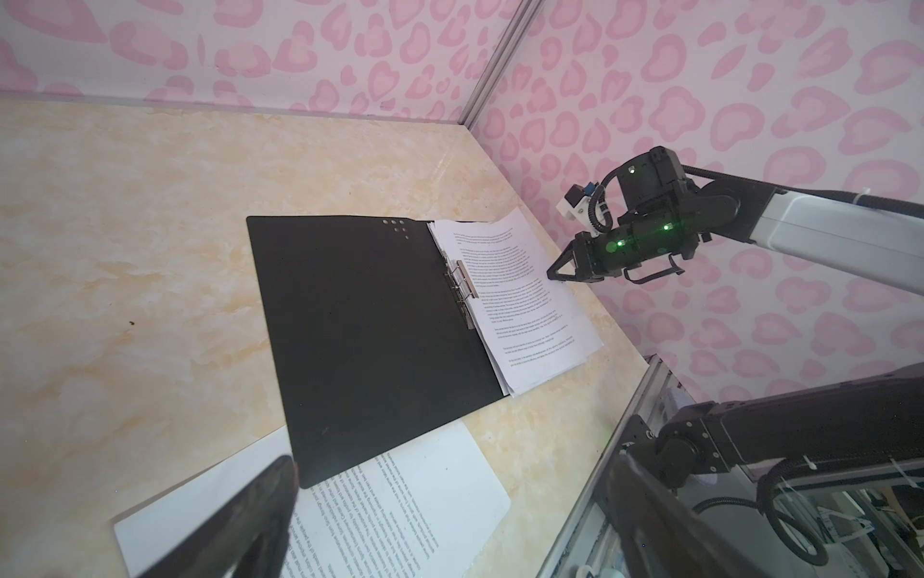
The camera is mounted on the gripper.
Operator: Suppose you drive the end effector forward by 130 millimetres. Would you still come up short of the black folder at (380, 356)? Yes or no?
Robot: Yes
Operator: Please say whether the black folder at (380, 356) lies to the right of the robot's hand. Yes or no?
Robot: No
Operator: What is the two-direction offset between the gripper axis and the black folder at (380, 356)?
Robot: 82 millimetres left; 159 millimetres down
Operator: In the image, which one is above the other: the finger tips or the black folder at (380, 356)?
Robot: The black folder at (380, 356)
